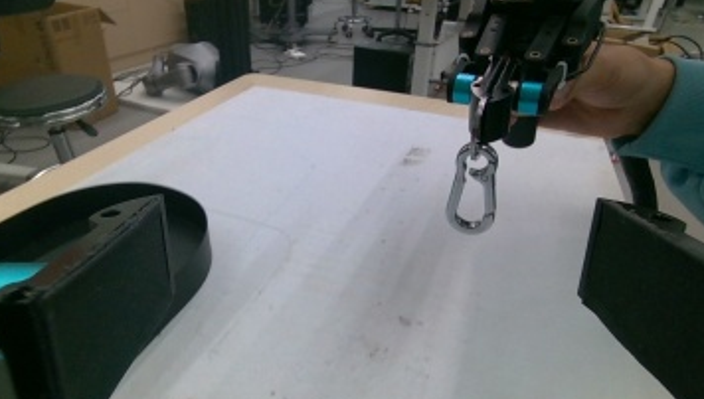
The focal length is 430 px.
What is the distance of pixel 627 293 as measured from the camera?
0.266 feet

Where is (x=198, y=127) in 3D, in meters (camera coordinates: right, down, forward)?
(-0.194, -0.091, 0.532)

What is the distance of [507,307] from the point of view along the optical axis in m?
0.30

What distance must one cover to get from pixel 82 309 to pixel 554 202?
0.43m

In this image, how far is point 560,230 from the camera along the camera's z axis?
1.252 ft

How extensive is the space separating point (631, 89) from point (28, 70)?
2.35m

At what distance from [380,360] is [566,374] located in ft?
0.36

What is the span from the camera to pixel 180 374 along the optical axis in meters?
0.24

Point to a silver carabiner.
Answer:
(471, 190)

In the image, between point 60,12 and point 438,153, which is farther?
point 60,12

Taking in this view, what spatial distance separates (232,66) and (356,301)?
1.32 meters

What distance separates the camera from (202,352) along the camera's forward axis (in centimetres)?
25.8

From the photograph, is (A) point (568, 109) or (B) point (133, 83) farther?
(B) point (133, 83)

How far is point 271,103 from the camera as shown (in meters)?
0.61

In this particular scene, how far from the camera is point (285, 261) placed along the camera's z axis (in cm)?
33.0

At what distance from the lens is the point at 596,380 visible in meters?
0.26

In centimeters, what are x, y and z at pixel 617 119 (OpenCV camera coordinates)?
(18.1, -5.5, 29.8)

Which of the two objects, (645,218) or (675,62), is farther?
(675,62)
